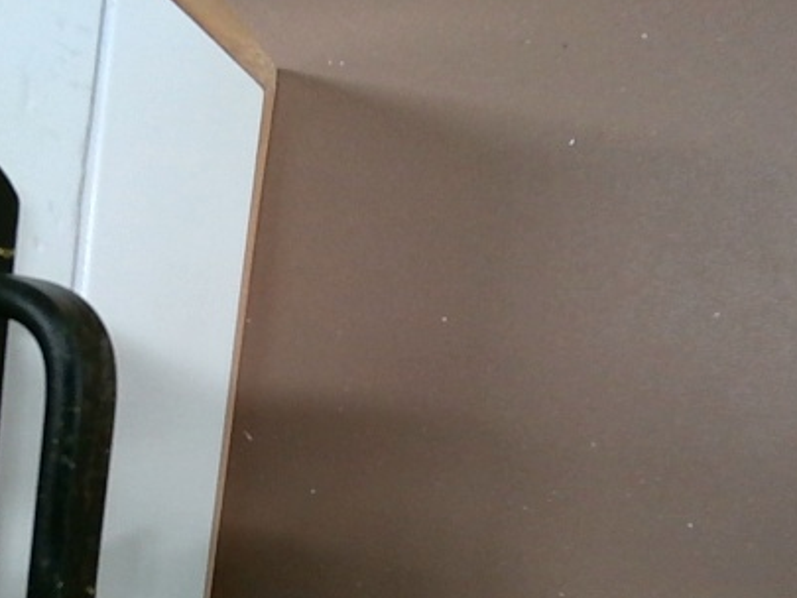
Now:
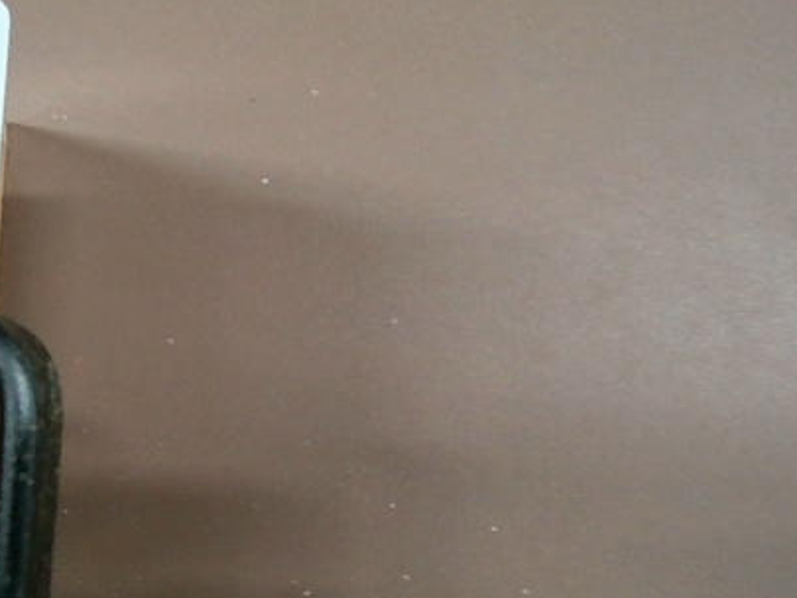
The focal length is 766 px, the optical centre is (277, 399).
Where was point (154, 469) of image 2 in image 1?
[407, 458]
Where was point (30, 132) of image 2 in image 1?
[302, 80]
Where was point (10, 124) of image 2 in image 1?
[282, 71]
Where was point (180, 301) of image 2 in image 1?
[451, 278]
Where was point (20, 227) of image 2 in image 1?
[279, 186]
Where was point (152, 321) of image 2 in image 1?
[418, 297]
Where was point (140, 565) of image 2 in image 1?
[384, 558]
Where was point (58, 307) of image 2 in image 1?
[314, 276]
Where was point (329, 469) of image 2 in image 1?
[611, 478]
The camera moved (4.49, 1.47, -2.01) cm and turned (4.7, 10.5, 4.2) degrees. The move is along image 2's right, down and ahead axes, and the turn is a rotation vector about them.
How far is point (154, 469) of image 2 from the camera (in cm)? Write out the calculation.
Match in image 1: (407, 458)
Lens distortion: small
Without the rotation = (407, 458) rotated by (-4.7, -10.5, -4.2) degrees = (272, 516)
Shift in x = 272 − 154 = 118 px
Pixels from centre = 272 − 277 = -5 px
Depth = (focal length × move right − pixels from centre × move ahead) ÷ shift = (766 × 4.49 − (-5) × (-2.01)) ÷ 118 = (3439.34 − 10.05) ÷ 118 = 3429.29 ÷ 118 = 29.1 cm
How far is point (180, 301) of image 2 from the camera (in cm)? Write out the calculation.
Match in image 1: (451, 278)
Lens distortion: small
Without the rotation = (451, 278) rotated by (-4.7, -10.5, -4.2) degrees = (300, 337)
Shift in x = 300 − 180 = 120 px
Pixels from centre = 300 − 277 = 23 px
Depth = (focal length × move right − pixels from centre × move ahead) ÷ shift = (766 × 4.49 − 23 × (-2.01)) ÷ 120 = (3439.34 − (-46.23)) ÷ 120 = 3485.57 ÷ 120 = 29.0 cm
